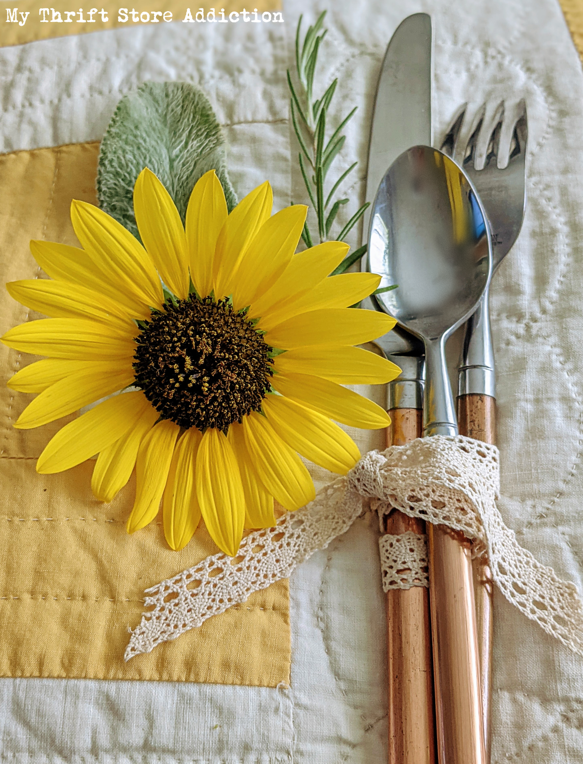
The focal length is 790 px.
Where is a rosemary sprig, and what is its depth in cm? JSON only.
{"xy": [317, 144], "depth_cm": 26.6}
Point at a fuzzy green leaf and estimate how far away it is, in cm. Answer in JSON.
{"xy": [160, 148], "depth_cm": 25.6}
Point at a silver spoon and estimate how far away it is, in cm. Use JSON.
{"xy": [430, 261], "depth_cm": 24.2}
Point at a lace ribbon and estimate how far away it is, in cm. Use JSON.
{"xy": [403, 561], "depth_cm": 22.1}
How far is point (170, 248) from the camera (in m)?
0.209
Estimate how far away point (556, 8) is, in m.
0.292
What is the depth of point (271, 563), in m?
0.227
